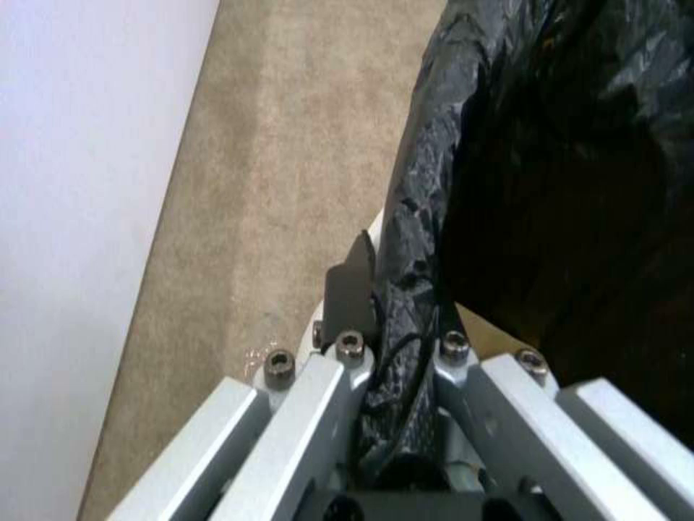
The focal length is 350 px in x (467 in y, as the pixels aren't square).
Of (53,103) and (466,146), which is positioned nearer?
(466,146)

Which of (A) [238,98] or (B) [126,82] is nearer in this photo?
(B) [126,82]

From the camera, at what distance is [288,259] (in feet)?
1.973

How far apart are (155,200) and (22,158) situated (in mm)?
259

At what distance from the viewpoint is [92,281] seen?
419 millimetres

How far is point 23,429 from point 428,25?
104.6 centimetres

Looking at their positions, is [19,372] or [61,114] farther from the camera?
[61,114]

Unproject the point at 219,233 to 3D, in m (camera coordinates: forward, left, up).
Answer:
(0.616, 0.223, 0.036)

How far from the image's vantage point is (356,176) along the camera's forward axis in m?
0.703

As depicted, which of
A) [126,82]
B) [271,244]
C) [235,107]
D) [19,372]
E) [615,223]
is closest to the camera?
[615,223]

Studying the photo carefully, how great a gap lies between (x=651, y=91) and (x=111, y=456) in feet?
1.882

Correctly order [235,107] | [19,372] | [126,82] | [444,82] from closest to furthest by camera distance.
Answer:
[444,82] < [19,372] < [126,82] < [235,107]

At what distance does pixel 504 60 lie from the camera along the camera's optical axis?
5.32 inches

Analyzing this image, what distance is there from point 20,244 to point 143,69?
1.002ft

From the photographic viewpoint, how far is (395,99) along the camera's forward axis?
2.705ft

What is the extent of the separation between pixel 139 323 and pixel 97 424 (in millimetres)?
128

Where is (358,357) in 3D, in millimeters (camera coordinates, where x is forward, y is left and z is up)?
(97, -3, -20)

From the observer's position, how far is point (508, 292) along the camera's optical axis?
0.218 meters

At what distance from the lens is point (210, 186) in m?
0.663

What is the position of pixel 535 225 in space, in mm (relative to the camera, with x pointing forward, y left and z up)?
(194, -104, 15)

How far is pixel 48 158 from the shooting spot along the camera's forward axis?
1.141 feet

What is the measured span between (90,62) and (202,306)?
278 mm

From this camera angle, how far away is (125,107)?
48.9 centimetres
